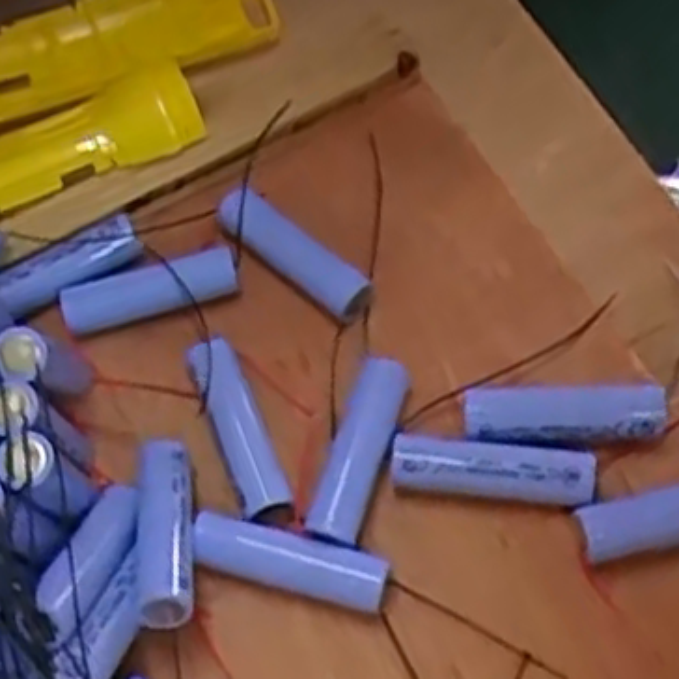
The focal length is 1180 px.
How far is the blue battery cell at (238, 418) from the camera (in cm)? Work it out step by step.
Edge pixels: (206, 342), (270, 509)
Physical span: about 6.2 cm
Span in pixels = sqrt((270 - 206)^2 + (509 - 342)^2) = 179 px
Depth = focal length * physical span / span in pixels = 1180 * 6.2 / 179 = 40.9 cm
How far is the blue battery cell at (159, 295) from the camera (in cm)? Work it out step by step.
Edge pixels: (63, 315), (235, 266)
Physical span: about 6.6 cm
Span in pixels = sqrt((235 - 63)^2 + (315 - 266)^2) = 179 px
Depth = focal length * physical span / span in pixels = 1180 * 6.6 / 179 = 43.5 cm
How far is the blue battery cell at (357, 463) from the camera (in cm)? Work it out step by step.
Edge pixels: (390, 358), (327, 539)
Physical span: about 6.6 cm
Span in pixels = sqrt((390 - 327)^2 + (539 - 358)^2) = 192 px
Depth = focal length * physical span / span in pixels = 1180 * 6.6 / 192 = 40.6 cm
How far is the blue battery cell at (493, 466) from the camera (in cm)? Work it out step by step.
Edge pixels: (390, 461), (596, 482)
Physical span: about 6.9 cm
Span in pixels = sqrt((596 - 390)^2 + (482 - 461)^2) = 207 px
Depth = focal length * physical span / span in pixels = 1180 * 6.9 / 207 = 39.3 cm
